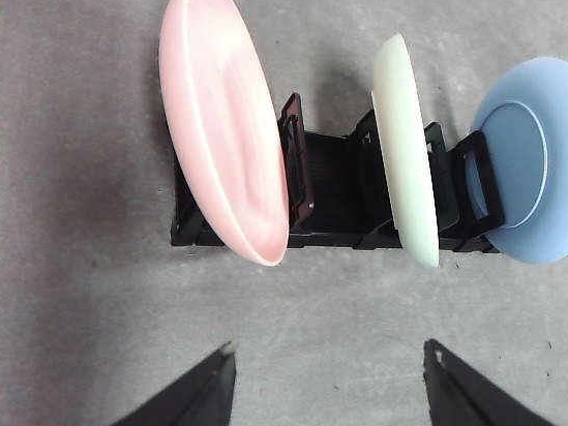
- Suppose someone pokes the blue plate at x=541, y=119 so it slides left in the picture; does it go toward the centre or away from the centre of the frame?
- Toward the centre.
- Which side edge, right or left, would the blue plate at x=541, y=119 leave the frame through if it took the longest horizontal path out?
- Left.
